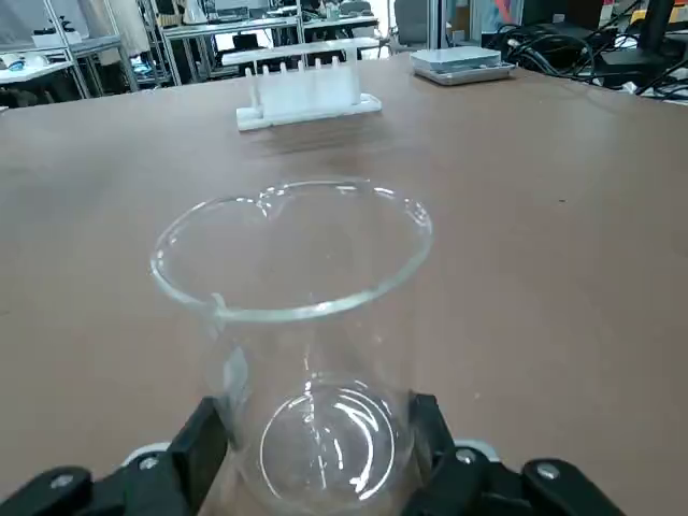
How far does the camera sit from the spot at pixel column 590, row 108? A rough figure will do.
around 55 cm
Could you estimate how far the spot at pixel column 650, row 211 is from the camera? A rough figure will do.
around 30 cm
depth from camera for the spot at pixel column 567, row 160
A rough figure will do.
around 40 cm
